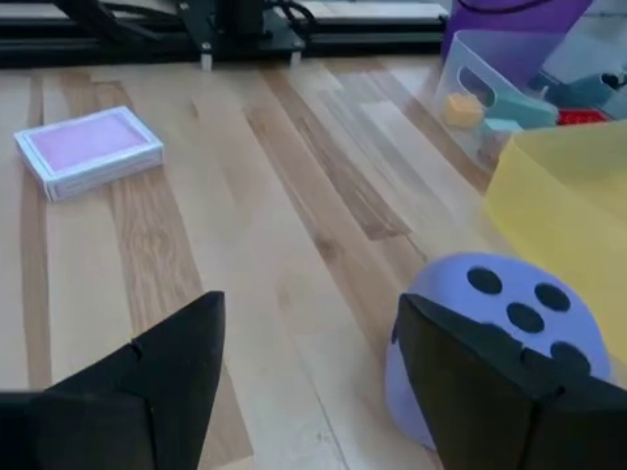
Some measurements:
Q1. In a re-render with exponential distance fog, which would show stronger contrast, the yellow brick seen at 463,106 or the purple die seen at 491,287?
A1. The purple die

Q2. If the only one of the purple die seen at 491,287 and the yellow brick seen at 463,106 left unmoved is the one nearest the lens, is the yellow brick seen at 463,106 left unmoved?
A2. No

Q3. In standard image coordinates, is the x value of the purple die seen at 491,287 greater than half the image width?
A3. Yes

